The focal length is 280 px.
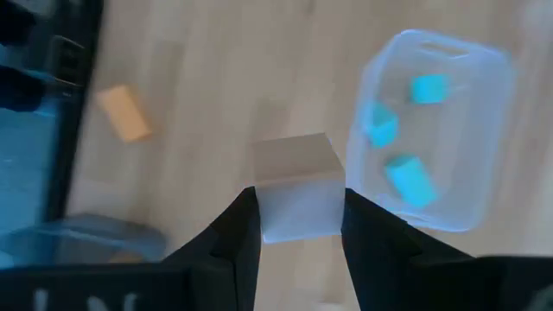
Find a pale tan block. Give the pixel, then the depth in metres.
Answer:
(296,194), 0.090 metres

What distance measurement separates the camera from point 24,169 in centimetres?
32.4

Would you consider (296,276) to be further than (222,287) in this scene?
Yes

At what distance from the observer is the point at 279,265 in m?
0.363

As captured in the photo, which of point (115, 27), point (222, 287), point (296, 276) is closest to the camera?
point (222, 287)

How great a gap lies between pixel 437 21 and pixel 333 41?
0.466ft

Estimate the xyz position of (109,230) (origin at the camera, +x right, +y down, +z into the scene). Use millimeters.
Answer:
(-195, 89, 322)

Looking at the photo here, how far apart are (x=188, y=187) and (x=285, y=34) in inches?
8.76

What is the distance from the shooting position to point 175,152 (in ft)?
1.111

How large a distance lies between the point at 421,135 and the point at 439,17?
0.505 ft

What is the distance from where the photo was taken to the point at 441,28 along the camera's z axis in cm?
36.1

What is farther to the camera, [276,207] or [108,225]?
[108,225]

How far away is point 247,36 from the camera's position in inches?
13.26

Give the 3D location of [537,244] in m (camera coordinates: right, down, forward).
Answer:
(0.380, 0.131, 0.401)

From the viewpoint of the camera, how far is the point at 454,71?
0.363 metres

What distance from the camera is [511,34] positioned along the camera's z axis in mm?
371

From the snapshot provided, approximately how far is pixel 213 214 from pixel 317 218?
27.5 centimetres

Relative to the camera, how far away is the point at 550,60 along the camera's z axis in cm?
37.9
